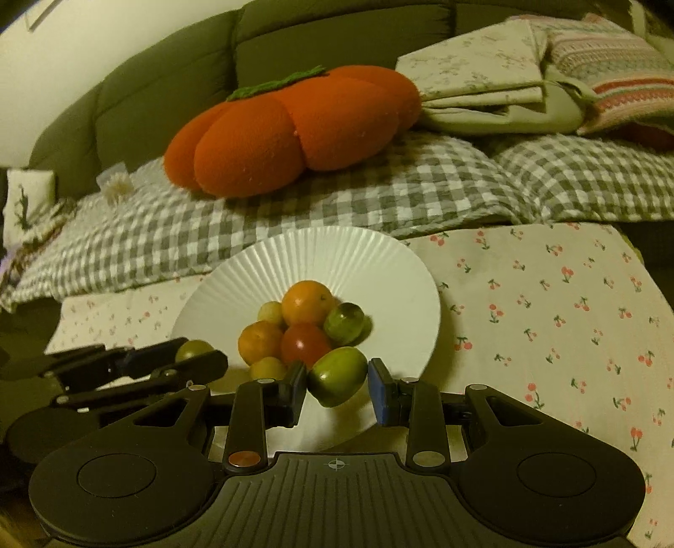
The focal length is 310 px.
[request] How big is the depth gap between the spot at (486,331) and the green fruit at (337,375)? I need it in mm. A rough figure will do. Use a full sentence.
[reply] Compared with the green fruit at (337,375), the spot at (486,331) is farther from the lens by 84 mm.
[request] checking depth order, the spot at (452,155) or the spot at (388,406) nearer the camera? Use a full sentence.
[reply] Of the spot at (452,155) and the spot at (388,406), the shallower in depth is the spot at (388,406).
[request] When you look at this picture and think about how far things are from the camera, which would you say is nearer, the spot at (206,248) or the spot at (233,81)? Use a full sentence.
[reply] Depth-wise, of the spot at (206,248) and the spot at (233,81), the nearer is the spot at (206,248).
[request] how far is it the spot at (339,329) to the green fruit at (337,375)
I need it in mm. A rough figure will do. Use a full sentence.
[reply] The vector from the spot at (339,329) to the green fruit at (337,375) has a length of 81 mm.
[request] Camera distance of the spot at (339,329)? I need it in mm. A rough figure will do. Use a full sentence.
[reply] In this image, the depth of the spot at (339,329) is roughly 213 mm.
[request] What's the 3D distance the spot at (141,423) to the spot at (388,406)? I need it in mm. A rough figure will do. Use a full sentence.
[reply] The vector from the spot at (141,423) to the spot at (388,406) has a length of 74 mm.
[request] What is the distance between the camera and the spot at (141,423)? I need it in mm. A rough figure will do. Use a full sentence.
[reply] The camera sees the spot at (141,423) at a depth of 65 mm.
